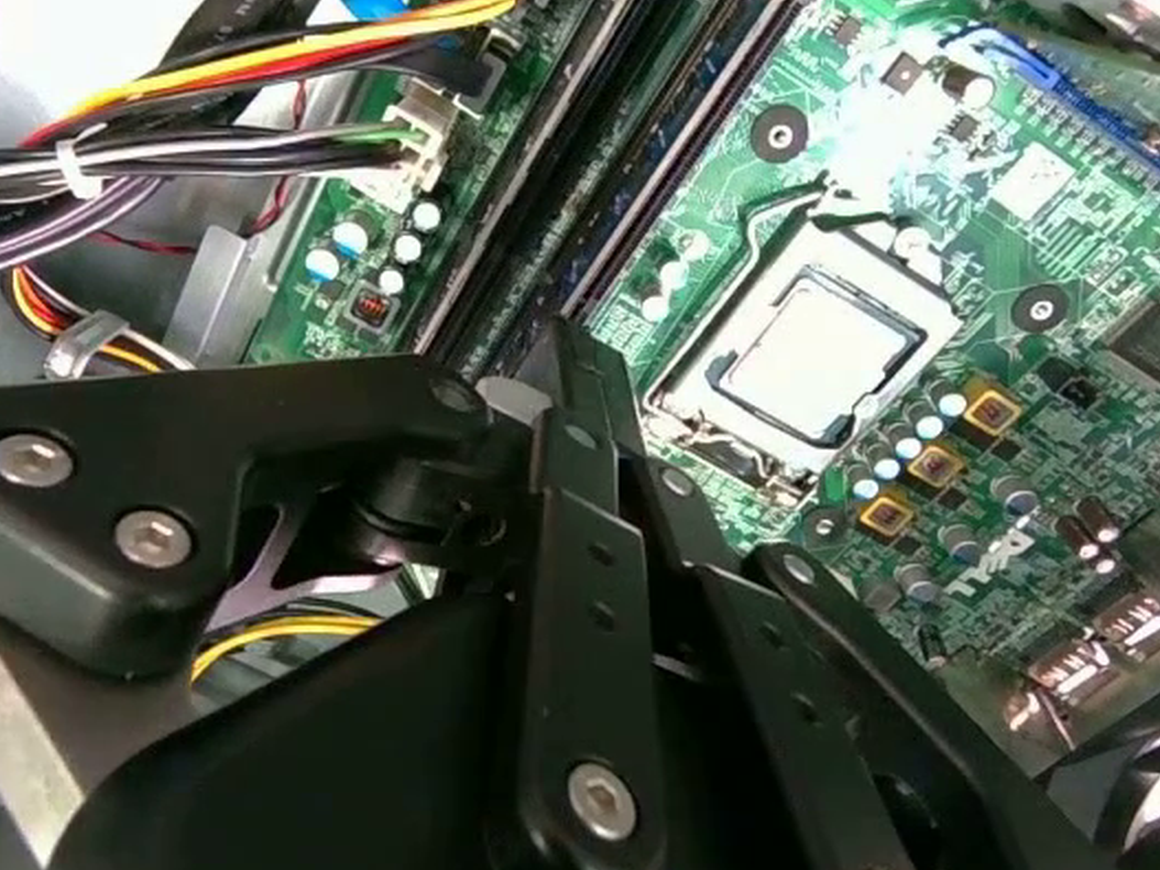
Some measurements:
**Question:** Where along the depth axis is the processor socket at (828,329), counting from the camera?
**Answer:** 201 mm.

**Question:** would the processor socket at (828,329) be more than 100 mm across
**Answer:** No.

